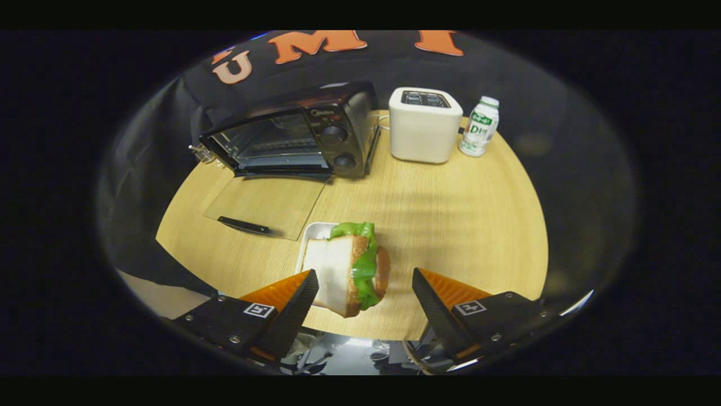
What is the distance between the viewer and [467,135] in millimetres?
334

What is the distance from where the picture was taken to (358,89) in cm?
23.1

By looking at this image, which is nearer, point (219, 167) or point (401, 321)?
point (401, 321)

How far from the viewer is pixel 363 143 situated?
0.276 meters

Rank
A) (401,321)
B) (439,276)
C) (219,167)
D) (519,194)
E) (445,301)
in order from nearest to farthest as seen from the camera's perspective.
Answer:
(445,301) → (439,276) → (401,321) → (519,194) → (219,167)

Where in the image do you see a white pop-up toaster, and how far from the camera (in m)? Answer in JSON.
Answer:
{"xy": [423, 130], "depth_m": 0.282}

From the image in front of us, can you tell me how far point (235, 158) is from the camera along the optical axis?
1.198 feet

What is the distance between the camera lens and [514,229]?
256 mm

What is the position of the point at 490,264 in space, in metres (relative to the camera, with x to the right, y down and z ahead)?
(0.200, 0.099, 0.234)

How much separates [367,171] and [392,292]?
0.250m

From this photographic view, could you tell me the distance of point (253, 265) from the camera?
277 mm

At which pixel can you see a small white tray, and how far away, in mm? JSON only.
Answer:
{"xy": [315, 230], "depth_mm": 284}

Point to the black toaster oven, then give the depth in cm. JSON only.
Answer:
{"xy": [338, 121], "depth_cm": 21.1}

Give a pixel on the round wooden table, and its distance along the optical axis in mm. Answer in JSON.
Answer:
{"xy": [462, 225], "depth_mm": 279}

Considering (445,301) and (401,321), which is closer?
(445,301)

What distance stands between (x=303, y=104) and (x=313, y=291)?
0.821ft

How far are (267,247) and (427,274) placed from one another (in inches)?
11.02

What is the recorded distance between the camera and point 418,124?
0.273 metres

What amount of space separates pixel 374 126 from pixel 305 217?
0.854 ft

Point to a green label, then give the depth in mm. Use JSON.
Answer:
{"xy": [481, 118], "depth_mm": 272}

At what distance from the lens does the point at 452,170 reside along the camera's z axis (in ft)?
1.131

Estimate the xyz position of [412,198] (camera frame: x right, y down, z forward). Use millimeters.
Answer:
(83, -24, 319)
